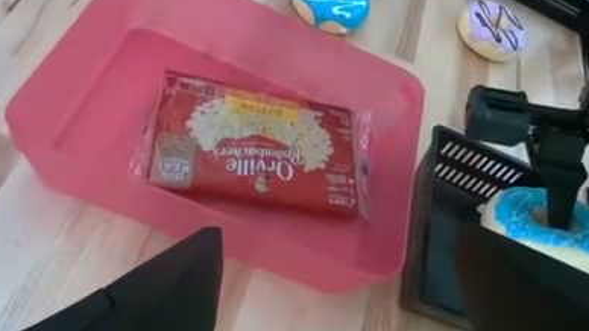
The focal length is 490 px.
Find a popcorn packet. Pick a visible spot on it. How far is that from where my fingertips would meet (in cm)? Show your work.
Where the fingertips would meet: at (346, 247), depth ≈ 11.0 cm
Popcorn packet: at (252, 157), depth ≈ 37.2 cm
Ahead = object depth − fingertip depth = 37.2 − 11.0 = 26.2 cm
Right of the fingertips ≈ -4.6 cm
Down from the fingertips ≈ -2.2 cm
Straight-line distance = √(ahead² + right² + down²) = √(26.2² + (-4.6)² + (-2.2)²) = 26.7 cm
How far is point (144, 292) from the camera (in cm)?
7.2
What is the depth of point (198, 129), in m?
0.368
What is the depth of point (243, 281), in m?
0.339
